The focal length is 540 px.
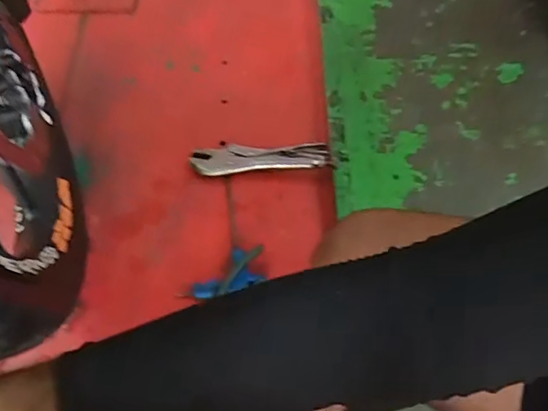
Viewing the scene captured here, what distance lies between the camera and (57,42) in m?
0.787

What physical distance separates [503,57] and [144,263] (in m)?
0.786

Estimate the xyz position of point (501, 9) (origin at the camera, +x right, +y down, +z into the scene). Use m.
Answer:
(0.421, -0.363, 1.038)

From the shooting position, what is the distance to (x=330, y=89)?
0.946 metres

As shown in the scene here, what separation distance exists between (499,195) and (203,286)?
1.708 ft

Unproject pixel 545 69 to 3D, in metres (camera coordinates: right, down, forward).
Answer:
(0.491, -0.246, 1.014)

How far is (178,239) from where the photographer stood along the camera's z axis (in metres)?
0.630

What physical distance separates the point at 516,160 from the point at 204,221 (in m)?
0.549

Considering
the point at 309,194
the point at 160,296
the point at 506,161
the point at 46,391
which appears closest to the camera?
the point at 46,391

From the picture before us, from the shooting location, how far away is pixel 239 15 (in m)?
0.771

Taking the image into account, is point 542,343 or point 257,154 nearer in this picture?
point 542,343

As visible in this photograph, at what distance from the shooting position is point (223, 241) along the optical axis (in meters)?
0.641

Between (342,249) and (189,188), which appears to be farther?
(189,188)

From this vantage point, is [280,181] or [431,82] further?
[431,82]

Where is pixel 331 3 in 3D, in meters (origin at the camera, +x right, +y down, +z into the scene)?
(0.111, -0.397, 1.081)

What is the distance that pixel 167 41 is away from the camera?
76.8cm

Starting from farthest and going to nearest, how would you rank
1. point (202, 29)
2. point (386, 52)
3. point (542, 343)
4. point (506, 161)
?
1. point (386, 52)
2. point (506, 161)
3. point (202, 29)
4. point (542, 343)

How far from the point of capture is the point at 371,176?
0.866 metres

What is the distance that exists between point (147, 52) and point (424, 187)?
1.542 feet

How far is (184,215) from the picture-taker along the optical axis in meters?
0.648

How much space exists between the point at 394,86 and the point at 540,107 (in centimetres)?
25.2

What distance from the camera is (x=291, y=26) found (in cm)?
83.7

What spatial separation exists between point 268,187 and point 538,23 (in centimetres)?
70.8
